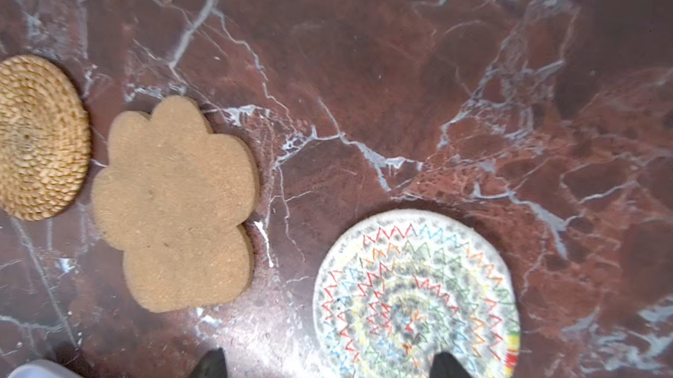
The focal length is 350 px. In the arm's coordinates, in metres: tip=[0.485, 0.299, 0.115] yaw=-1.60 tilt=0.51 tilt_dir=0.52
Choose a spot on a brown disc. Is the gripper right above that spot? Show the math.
Brown disc: at (29, 115)
Where the gripper would land: (370, 259)
Offset right in the image ≈ -0.235 m
Offset up in the image ≈ 0.078 m
Image right, in the arm's axes = (cos(yaw), sin(yaw)) = (cos(-1.60), sin(-1.60)) = (-0.029, -1.000)
Image up, in the arm's axes = (-sin(yaw), cos(yaw)) = (1.000, -0.029)
Move = offset right × image right + offset up × image up = -0.235 × (-0.029, -1.000) + 0.078 × (1.000, -0.029) = (0.085, 0.233) m
New position = tip + move = (0.485, 0.299) + (0.085, 0.233) = (0.570, 0.532) m
Length of the move = √(0.085² + 0.233²) = 0.248 m
Lined up (within 0.02 m)? 0.248 ≥ 0.02, so no
